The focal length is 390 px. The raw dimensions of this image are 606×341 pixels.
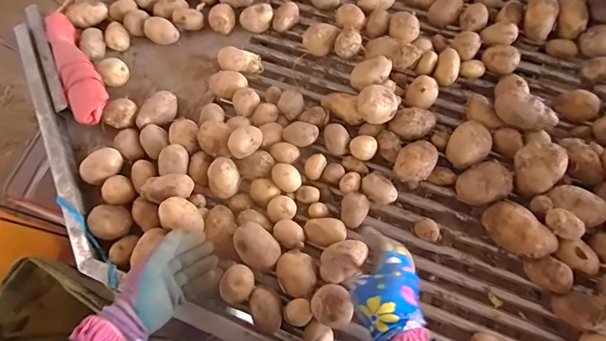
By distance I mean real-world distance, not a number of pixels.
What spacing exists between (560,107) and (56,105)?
938 millimetres

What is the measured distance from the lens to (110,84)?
771 millimetres

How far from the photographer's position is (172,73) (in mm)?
814

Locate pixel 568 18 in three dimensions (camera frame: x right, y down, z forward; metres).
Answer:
(0.500, -0.287, 0.736)

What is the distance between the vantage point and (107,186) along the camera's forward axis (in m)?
0.669

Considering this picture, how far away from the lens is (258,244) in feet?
1.965

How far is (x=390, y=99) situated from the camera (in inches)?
25.46

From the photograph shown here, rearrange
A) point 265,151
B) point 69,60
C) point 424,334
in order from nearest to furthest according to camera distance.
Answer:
point 424,334 → point 265,151 → point 69,60

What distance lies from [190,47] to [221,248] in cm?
47.2

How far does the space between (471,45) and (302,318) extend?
0.579m

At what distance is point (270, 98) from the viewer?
734 mm

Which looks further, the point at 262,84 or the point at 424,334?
the point at 262,84

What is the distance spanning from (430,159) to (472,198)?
0.090 m

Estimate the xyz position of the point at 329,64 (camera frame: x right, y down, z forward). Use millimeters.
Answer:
(54, -215, 791)

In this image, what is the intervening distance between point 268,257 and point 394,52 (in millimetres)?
437

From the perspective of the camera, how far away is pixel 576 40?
2.463ft

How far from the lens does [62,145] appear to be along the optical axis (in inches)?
28.03

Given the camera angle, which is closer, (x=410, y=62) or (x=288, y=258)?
(x=288, y=258)

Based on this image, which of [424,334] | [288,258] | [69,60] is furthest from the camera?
[69,60]

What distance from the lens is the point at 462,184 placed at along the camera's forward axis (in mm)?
642

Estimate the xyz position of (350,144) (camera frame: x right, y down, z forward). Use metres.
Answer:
(0.081, -0.045, 0.668)

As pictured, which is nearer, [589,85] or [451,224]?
[451,224]

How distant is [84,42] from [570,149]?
3.001 ft
